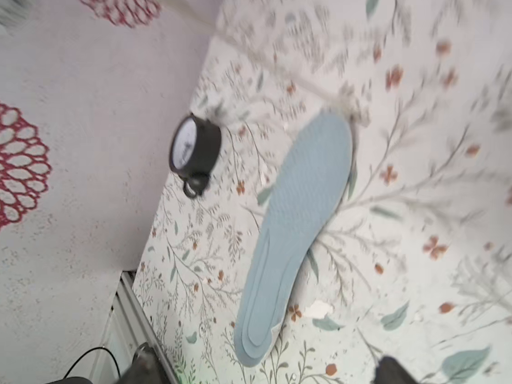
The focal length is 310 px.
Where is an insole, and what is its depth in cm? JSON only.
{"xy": [314, 173], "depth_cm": 29.3}
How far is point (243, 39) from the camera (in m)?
0.47
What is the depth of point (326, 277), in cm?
26.7
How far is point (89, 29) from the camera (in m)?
0.50
